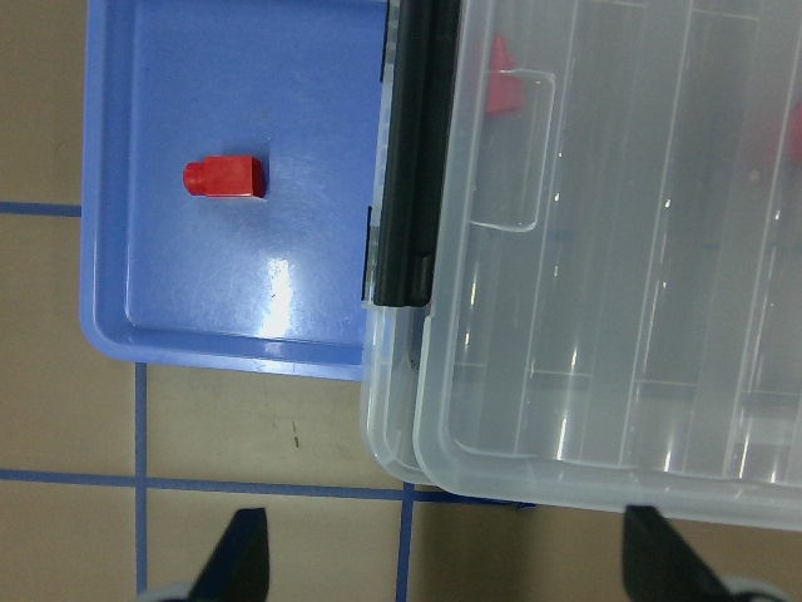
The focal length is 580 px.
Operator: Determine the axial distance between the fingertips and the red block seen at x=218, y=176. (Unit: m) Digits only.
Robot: 0.310
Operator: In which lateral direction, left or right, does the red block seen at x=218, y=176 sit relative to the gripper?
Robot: left
